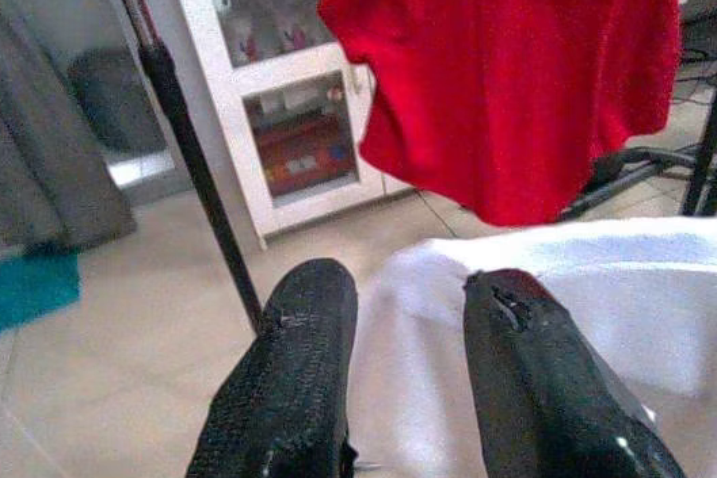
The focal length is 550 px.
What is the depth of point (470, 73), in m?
0.69
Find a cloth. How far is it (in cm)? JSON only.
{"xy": [519, 48], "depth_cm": 64.9}
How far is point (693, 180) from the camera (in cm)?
84.4
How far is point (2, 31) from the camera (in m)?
1.07
